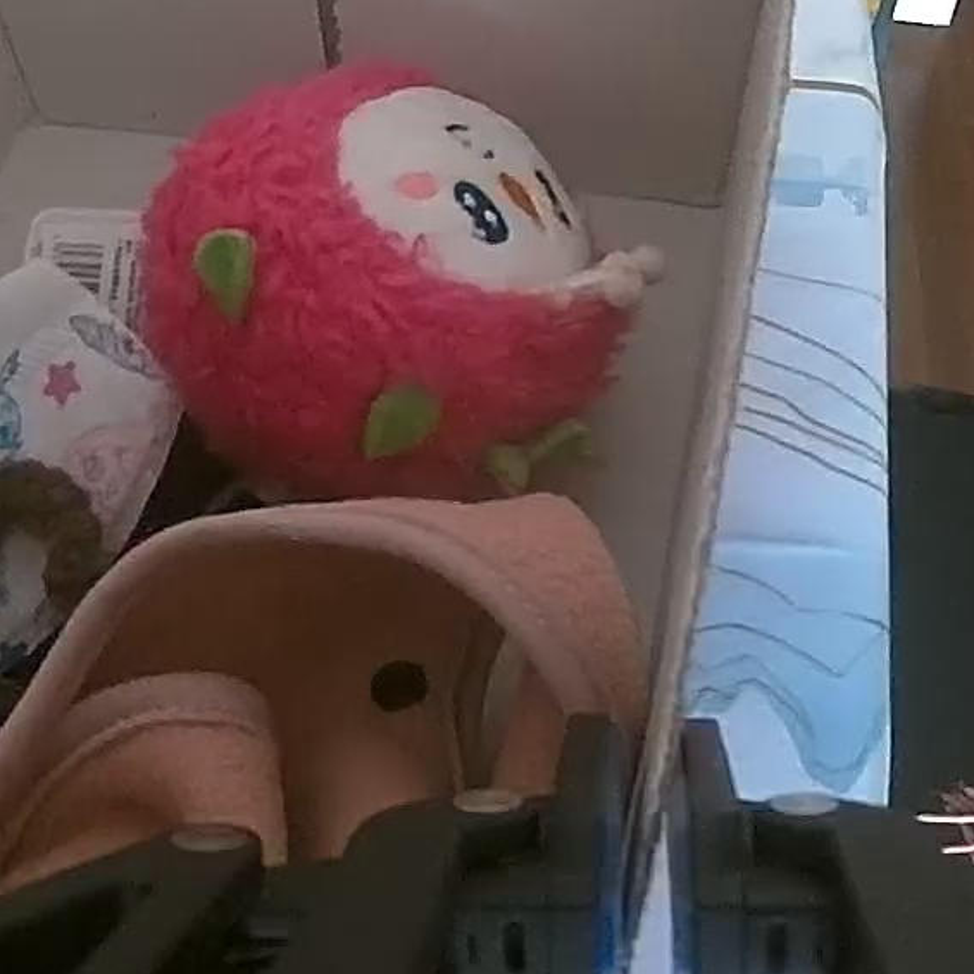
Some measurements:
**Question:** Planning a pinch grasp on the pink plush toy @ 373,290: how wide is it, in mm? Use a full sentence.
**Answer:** The true width of the pink plush toy @ 373,290 is 89 mm.

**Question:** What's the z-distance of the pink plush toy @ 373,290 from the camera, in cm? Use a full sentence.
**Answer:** The pink plush toy @ 373,290 appears at a camera distance of 20.9 cm.

